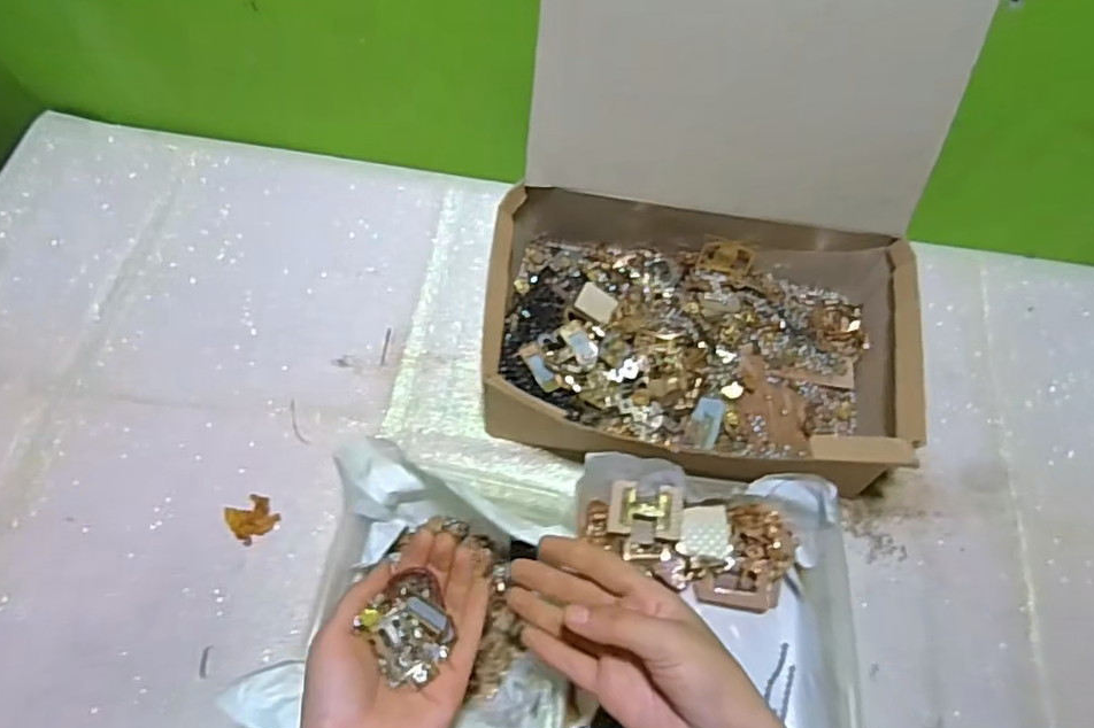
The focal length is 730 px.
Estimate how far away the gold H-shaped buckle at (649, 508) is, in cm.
53.8
